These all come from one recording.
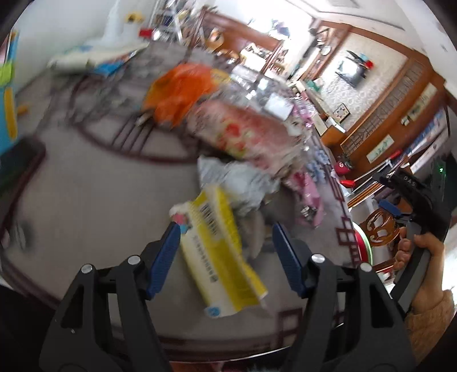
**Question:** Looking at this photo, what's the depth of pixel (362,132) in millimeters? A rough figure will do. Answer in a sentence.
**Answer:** Pixel (362,132) sits about 1925 millimetres away.

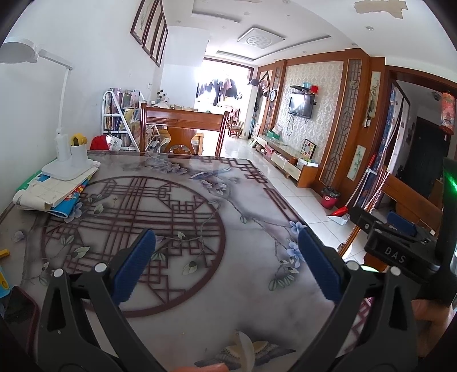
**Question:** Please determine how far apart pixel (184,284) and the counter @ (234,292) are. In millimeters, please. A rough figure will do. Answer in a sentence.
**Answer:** It comes to 78 millimetres.

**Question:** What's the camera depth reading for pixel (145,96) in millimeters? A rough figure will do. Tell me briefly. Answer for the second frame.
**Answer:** About 2093 millimetres from the camera.

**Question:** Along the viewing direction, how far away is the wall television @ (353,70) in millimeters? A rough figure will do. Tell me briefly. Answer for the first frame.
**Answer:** Looks like 2096 millimetres.

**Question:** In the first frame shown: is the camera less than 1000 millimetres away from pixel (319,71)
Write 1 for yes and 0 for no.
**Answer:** 0

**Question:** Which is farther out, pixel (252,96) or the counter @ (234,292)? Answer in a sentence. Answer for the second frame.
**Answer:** Pixel (252,96) is deeper.

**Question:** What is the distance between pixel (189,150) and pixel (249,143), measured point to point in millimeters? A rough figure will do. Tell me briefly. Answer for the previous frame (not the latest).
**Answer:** Estimated: 104 millimetres.

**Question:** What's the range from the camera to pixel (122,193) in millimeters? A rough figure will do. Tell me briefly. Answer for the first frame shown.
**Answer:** About 184 millimetres.

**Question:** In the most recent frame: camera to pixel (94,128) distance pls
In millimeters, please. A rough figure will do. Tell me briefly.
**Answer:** Close to 811 millimetres.

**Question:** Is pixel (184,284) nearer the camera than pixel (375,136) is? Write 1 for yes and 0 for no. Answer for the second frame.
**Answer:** 1

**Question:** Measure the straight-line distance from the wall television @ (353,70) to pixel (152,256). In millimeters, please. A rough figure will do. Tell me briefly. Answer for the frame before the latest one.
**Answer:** Just about 3669 millimetres.

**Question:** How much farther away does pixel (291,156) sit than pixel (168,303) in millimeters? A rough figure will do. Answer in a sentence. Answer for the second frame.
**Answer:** Pixel (291,156) sits 2638 millimetres further back.

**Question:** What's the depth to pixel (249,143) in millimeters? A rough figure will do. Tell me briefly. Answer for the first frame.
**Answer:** Approximately 204 millimetres.

